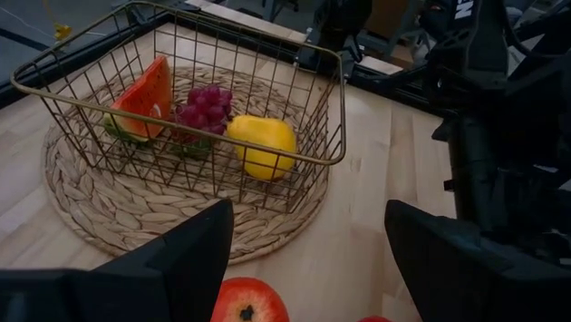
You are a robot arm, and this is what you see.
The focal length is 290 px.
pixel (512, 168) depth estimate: 262 millimeters
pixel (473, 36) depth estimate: 293 millimeters
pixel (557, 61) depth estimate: 234 millimeters
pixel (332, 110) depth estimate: 557 millimeters
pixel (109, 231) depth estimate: 295 millimeters
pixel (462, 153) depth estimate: 283 millimeters
